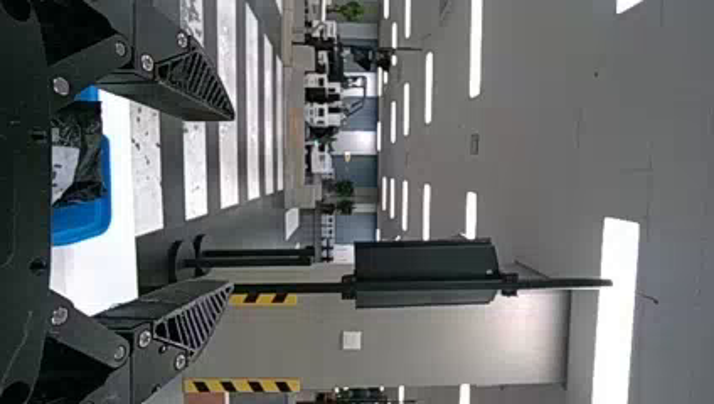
| packet (x, y) | <83, 155> |
